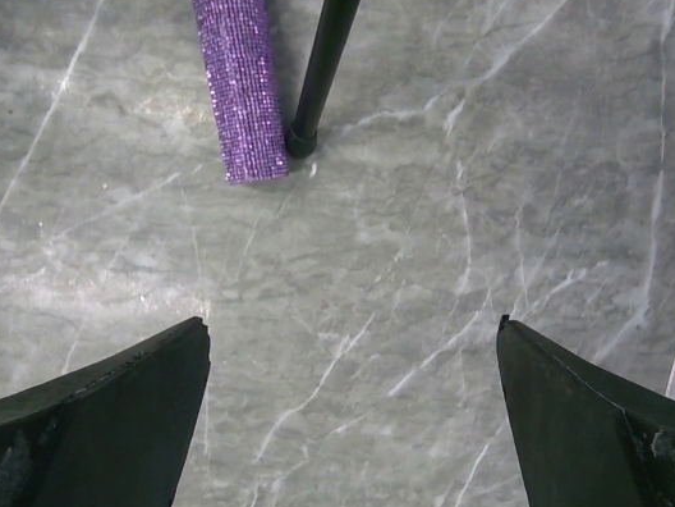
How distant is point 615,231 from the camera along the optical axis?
0.315 meters

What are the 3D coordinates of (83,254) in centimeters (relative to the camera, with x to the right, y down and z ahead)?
(-16.0, 0.1, 32.8)

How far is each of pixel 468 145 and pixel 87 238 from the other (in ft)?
0.809

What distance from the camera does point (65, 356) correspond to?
33.8 cm

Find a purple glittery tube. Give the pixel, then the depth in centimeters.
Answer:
[238,71], 27.4 centimeters

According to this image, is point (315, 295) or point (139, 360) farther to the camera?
point (315, 295)

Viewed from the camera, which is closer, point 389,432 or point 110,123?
point 110,123

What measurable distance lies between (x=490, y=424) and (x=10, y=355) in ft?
1.060

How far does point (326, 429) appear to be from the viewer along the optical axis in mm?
340

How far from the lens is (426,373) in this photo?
0.332m

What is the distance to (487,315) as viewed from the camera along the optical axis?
12.82 inches

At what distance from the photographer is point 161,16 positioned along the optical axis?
0.305 meters

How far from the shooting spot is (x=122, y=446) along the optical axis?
0.325ft

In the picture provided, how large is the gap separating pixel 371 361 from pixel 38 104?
26.0cm

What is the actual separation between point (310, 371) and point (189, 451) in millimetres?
101

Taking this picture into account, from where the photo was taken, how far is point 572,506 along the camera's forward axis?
9.0 centimetres

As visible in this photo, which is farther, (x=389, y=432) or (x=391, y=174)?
(x=389, y=432)

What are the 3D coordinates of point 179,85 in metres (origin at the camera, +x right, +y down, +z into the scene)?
(-0.095, -0.101, 0.311)
